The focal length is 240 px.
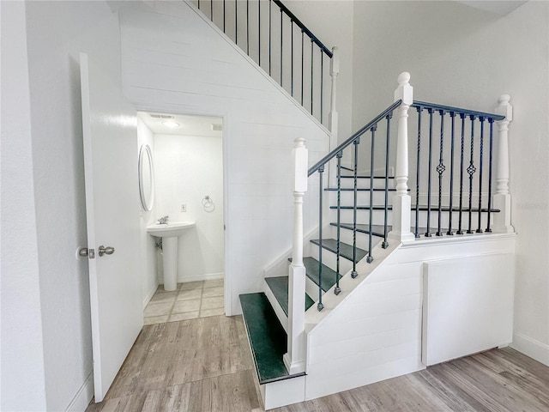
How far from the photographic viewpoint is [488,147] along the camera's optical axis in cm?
204

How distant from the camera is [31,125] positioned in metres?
1.04

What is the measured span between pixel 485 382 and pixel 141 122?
12.3ft

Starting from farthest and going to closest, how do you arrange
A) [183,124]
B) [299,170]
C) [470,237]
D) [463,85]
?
[183,124] > [463,85] > [470,237] > [299,170]

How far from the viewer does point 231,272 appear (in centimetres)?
239

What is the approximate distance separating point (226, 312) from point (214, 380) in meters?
0.85

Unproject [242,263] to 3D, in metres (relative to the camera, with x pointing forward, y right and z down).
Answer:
(2.42, -0.33, 0.59)

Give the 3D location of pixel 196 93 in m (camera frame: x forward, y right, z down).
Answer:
(2.22, -0.74, -1.05)

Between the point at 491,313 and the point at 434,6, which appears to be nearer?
the point at 491,313

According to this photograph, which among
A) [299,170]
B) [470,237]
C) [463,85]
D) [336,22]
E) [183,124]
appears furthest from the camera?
[336,22]

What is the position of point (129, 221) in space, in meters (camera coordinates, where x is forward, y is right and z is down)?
(1.92, -1.18, 0.13)

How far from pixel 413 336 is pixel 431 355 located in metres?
0.20

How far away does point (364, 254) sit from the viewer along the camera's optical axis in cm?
178

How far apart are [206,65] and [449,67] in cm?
237

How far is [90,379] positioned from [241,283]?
1.29m

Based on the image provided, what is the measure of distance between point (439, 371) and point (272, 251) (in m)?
1.61

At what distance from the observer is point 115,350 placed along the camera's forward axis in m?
1.60

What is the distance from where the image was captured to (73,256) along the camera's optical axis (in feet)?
4.41

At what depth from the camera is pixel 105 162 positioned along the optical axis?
1.52m

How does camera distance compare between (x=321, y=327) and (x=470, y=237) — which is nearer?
(x=321, y=327)

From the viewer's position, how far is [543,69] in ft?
5.52

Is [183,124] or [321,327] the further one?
[183,124]

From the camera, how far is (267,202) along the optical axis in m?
2.46
